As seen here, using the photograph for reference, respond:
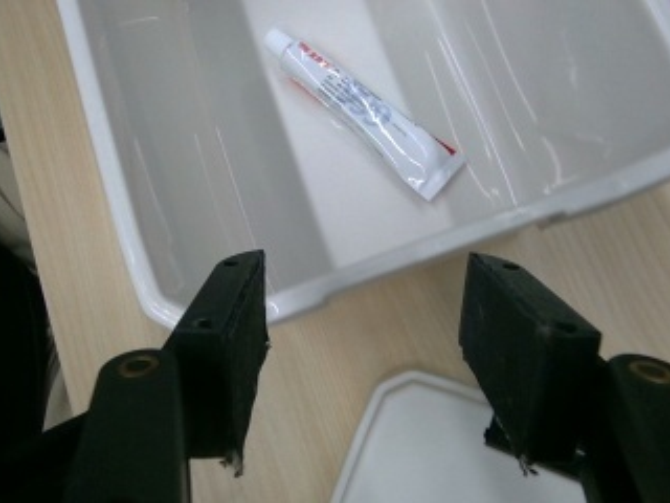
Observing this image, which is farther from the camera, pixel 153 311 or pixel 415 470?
pixel 415 470

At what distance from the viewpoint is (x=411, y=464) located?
21.8 cm

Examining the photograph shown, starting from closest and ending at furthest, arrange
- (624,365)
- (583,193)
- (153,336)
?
(624,365), (583,193), (153,336)

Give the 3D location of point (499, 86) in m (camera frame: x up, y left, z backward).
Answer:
(0.097, -0.096, -0.270)

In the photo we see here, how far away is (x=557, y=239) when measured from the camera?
0.257 m

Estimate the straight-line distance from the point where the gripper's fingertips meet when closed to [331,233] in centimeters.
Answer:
15.3

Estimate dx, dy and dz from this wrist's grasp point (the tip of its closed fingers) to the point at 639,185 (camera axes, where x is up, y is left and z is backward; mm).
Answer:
(25, -80, -16)

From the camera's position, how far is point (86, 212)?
279 millimetres

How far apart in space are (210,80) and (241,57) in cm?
2.5

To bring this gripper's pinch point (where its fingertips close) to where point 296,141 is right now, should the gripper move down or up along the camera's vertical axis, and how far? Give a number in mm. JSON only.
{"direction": "up", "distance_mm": 73}

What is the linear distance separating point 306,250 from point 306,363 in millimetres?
64

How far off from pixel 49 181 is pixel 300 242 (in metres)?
0.169

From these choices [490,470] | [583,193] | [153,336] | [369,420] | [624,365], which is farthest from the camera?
[153,336]

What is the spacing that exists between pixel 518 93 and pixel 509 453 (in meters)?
0.195

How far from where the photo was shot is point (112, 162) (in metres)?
0.126

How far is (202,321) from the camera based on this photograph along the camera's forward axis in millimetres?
75

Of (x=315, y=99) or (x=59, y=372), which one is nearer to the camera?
(x=315, y=99)

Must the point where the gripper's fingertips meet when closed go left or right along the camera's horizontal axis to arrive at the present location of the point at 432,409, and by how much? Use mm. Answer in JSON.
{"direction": "right", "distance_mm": 42}

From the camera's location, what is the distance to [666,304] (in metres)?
0.248

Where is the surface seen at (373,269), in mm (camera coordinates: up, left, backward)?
(-5, -11, -136)

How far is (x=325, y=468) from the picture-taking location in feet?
0.805

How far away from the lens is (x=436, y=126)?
0.885 feet

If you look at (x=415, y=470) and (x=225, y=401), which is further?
(x=415, y=470)

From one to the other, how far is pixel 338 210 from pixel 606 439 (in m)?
0.210

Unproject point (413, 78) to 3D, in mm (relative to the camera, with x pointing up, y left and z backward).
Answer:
(104, -47, -276)

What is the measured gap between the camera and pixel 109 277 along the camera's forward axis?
271 millimetres

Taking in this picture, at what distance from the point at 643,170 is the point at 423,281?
0.143m
